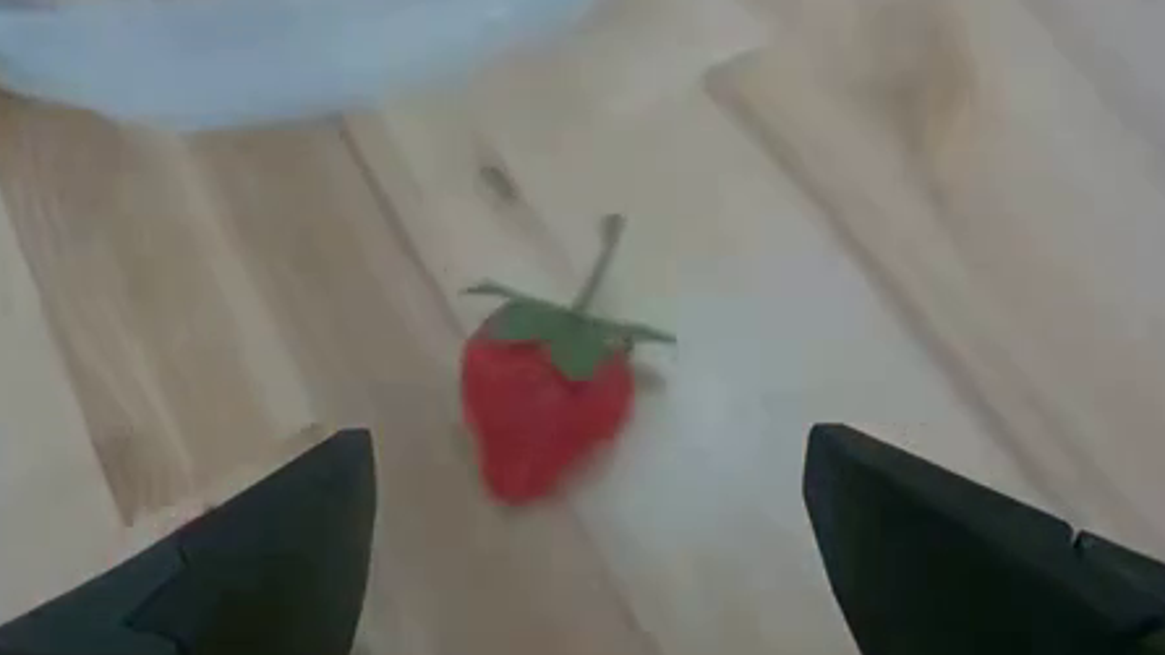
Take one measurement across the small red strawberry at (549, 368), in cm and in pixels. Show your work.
True size ≈ 4.1 cm
Endpoints: (464, 405), (649, 327)
Apparent size = √((649 - 464)² + (405 - 327)²) = 201 px
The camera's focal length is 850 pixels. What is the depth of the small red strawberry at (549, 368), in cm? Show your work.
Depth = focal length × true size / apparent size = 850 × 4.1 / 201 = 17.3 cm
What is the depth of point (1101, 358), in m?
0.17
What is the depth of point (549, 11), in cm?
16.0
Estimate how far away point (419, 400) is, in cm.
17.3
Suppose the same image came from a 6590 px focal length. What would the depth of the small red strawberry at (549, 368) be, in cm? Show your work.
Depth = focal length × true size / apparent size = 6590 × 4.1 / 201 = 134.4 cm
